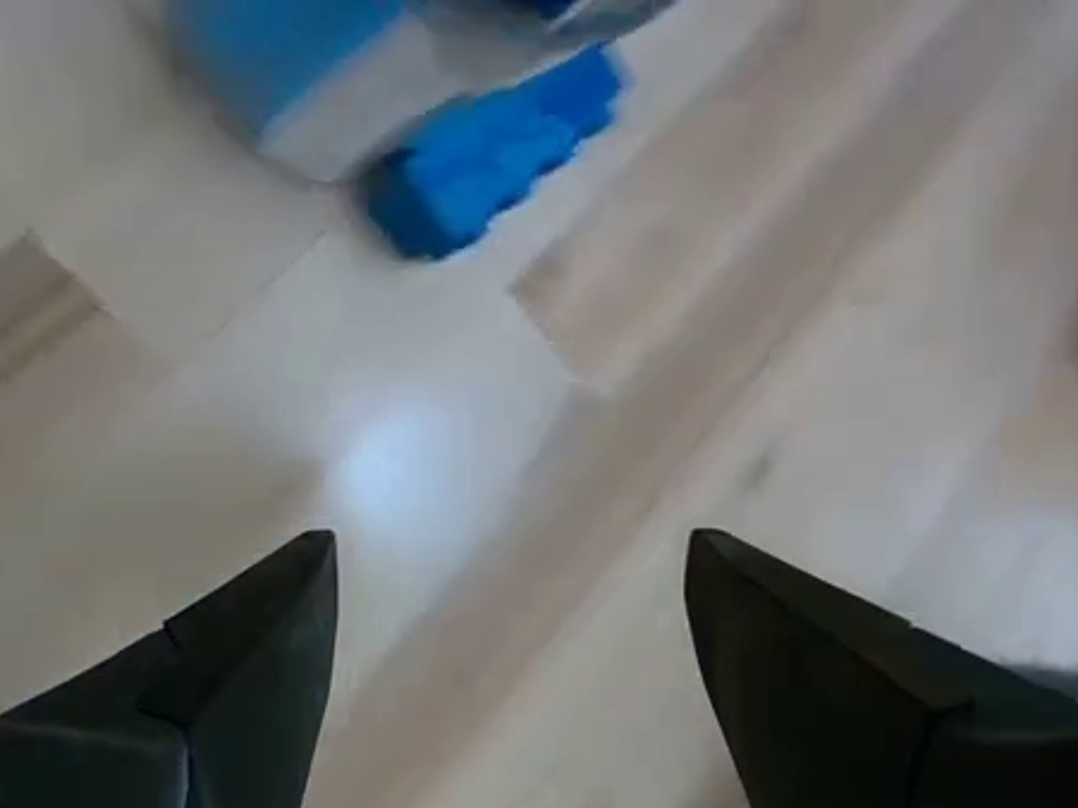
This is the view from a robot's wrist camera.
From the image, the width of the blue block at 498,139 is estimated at 2.6 cm.
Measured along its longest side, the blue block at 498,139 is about 6.6 cm.
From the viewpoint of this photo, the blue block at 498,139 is 16.9 cm away.
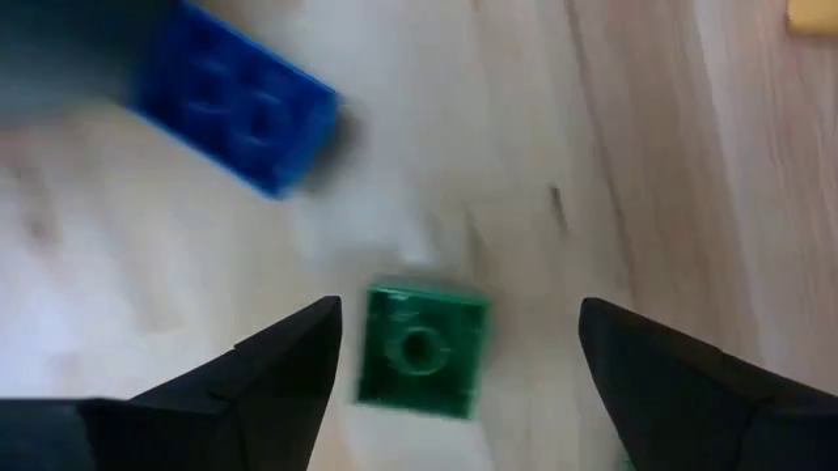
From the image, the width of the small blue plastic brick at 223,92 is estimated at 3.2 cm.
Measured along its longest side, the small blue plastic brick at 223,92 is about 5.1 cm.
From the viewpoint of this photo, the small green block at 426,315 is 11.8 cm away.
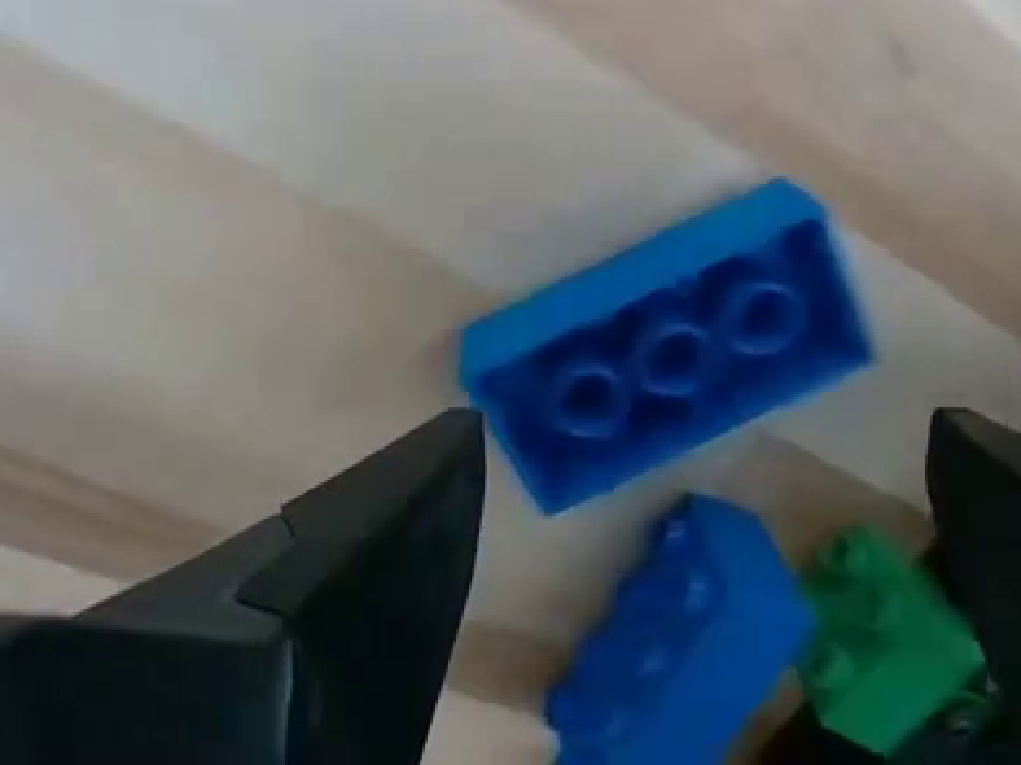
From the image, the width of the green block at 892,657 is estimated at 3.4 cm.
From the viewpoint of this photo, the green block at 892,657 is 16.1 cm away.
